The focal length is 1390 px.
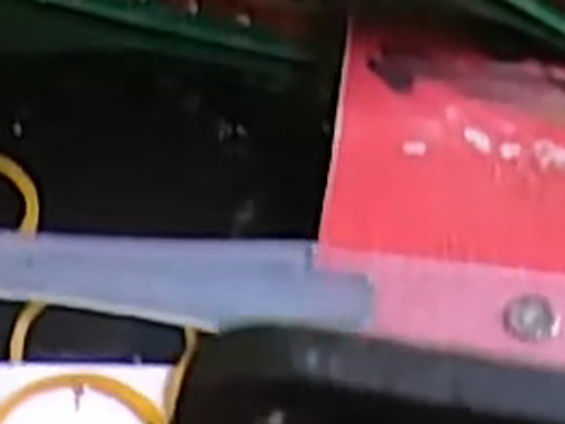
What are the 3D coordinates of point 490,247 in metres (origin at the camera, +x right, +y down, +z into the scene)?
(0.034, 0.006, 0.233)

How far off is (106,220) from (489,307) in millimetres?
67

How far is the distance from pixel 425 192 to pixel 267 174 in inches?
1.14

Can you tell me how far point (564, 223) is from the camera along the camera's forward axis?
23.7cm

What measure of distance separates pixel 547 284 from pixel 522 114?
35 mm

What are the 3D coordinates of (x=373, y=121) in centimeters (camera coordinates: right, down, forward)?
(1.6, -1.6, 24.5)

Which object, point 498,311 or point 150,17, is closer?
point 498,311

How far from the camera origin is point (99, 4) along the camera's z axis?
9.67 inches

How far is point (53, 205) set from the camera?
0.799 ft

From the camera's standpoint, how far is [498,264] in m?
0.231

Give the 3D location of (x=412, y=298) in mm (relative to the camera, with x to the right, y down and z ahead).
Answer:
(21, 14, 227)

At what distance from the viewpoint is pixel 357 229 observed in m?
0.234

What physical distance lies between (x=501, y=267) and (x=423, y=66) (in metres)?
0.043

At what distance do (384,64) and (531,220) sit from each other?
0.130 ft

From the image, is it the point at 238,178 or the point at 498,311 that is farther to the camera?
the point at 238,178

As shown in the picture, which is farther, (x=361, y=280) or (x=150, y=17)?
(x=150, y=17)

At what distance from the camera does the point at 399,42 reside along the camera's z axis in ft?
0.845

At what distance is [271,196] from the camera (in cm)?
24.6

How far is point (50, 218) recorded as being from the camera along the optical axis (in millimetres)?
241

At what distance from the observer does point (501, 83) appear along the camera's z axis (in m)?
0.255
